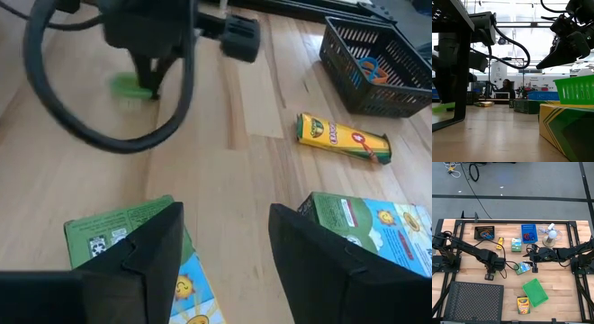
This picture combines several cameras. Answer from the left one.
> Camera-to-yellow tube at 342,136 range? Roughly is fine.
~0.31 m.
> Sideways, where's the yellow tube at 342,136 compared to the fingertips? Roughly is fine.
Right by 0.14 m.
